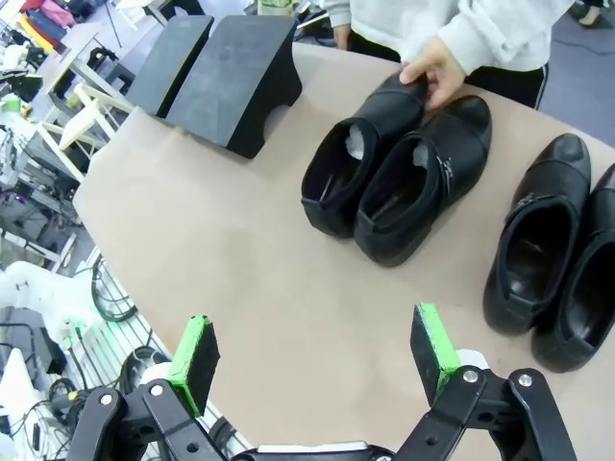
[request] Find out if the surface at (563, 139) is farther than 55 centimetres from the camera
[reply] nope
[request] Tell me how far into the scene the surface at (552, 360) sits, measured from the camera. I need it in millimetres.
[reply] 276
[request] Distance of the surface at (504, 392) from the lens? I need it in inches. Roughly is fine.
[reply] 3
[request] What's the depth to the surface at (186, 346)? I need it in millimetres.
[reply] 110
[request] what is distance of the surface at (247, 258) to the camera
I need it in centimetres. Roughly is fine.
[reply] 50
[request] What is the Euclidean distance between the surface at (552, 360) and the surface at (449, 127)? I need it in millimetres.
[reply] 293
